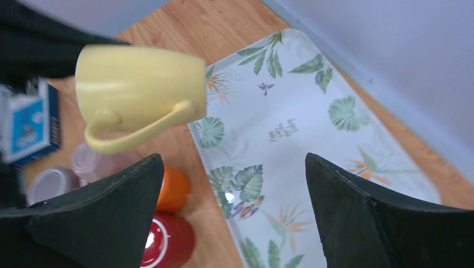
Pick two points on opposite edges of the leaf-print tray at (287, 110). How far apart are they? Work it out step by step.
Physical size ≈ 31.5 cm
Edge pixels: (216, 195), (369, 109)
Apparent size = √((369 - 216)² + (195 - 109)²) = 176 px
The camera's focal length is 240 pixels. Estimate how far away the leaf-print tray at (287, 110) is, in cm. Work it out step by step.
Distance = focal length × physical size / apparent size = 240 × 31.5 / 176 = 43.0 cm
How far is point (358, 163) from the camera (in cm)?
39.9
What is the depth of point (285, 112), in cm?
46.3
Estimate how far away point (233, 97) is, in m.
0.504
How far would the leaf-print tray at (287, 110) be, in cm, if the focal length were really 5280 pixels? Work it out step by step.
Distance = focal length × physical size / apparent size = 5280 × 31.5 / 176 = 945.0 cm
